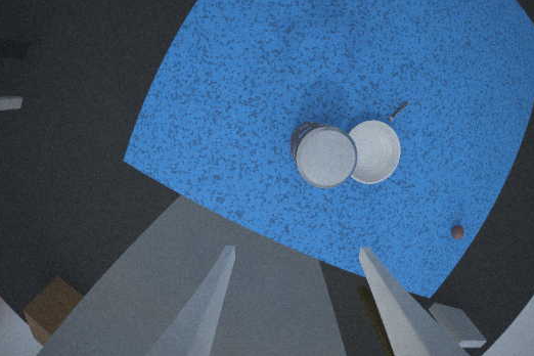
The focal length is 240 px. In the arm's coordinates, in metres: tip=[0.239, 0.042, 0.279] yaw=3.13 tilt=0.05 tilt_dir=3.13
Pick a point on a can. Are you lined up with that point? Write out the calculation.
Can: at (323, 154)
Going straight down, the gripper lands at: (282, 165)
Error right in the image ≈ 0.037 m
Error up in the image ≈ 0.040 m
Image right, in the arm's axes = (cos(yaw), sin(yaw)) = (cos(3.13), sin(3.13)) = (-1.000, 0.012)
Image up, in the arm's axes = (-sin(yaw), cos(yaw)) = (-0.012, -1.000)
Move = error right × image right + error up × image up = 0.037 × (-1.000, 0.012) + 0.040 × (-0.012, -1.000) = (-0.037, -0.040) m
Goal = tip + move = (0.239, 0.042) + (-0.037, -0.040) = (0.202, 0.002) m
Distance to move = √((-0.037)² + (-0.040)²) = 0.054 m
Lined up (within 0.02 m)? 0.054 ≥ 0.02, so no
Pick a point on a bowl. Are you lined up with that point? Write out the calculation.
Bowl: at (375, 152)
Going straight down, the gripper lands at: (282, 165)
Error right in the image ≈ 0.146 m
Error up in the image ≈ 0.026 m
Image right, in the arm's axes = (cos(yaw), sin(yaw)) = (cos(3.13), sin(3.13)) = (-1.000, 0.012)
Image up, in the arm's axes = (-sin(yaw), cos(yaw)) = (-0.012, -1.000)
Move = error right × image right + error up × image up = 0.146 × (-1.000, 0.012) + 0.026 × (-0.012, -1.000) = (-0.146, -0.024) m
Goal = tip + move = (0.239, 0.042) + (-0.146, -0.024) = (0.093, 0.018) m
Distance to move = √((-0.146)² + (-0.024)²) = 0.148 m
Lined up (within 0.02 m)? 0.148 ≥ 0.02, so no
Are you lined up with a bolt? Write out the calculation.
Bolt: at (397, 111)
Going straight down, the gripper lands at: (282, 165)
Error right in the image ≈ 0.180 m
Error up in the image ≈ 0.091 m
Image right, in the arm's axes = (cos(yaw), sin(yaw)) = (cos(3.13), sin(3.13)) = (-1.000, 0.012)
Image up, in the arm's axes = (-sin(yaw), cos(yaw)) = (-0.012, -1.000)
Move = error right × image right + error up × image up = 0.180 × (-1.000, 0.012) + 0.091 × (-0.012, -1.000) = (-0.181, -0.089) m
Goal = tip + move = (0.239, 0.042) + (-0.181, -0.089) = (0.058, -0.047) m
Distance to move = √((-0.181)² + (-0.089)²) = 0.202 m
Lined up (within 0.02 m)? 0.202 ≥ 0.02, so no
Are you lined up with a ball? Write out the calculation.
Ball: at (457, 231)
Going straight down, the gripper lands at: (282, 165)
Error right in the image ≈ 0.352 m
Error up in the image ≈ -0.125 m
Image right, in the arm's axes = (cos(yaw), sin(yaw)) = (cos(3.13), sin(3.13)) = (-1.000, 0.012)
Image up, in the arm's axes = (-sin(yaw), cos(yaw)) = (-0.012, -1.000)
Move = error right × image right + error up × image up = 0.352 × (-1.000, 0.012) + (-0.125) × (-0.012, -1.000) = (-0.350, 0.129) m
Goal = tip + move = (0.239, 0.042) + (-0.350, 0.129) = (-0.111, 0.171) m
Distance to move = √((-0.350)² + 0.129²) = 0.373 m
Lined up (within 0.02 m)? 0.373 ≥ 0.02, so no
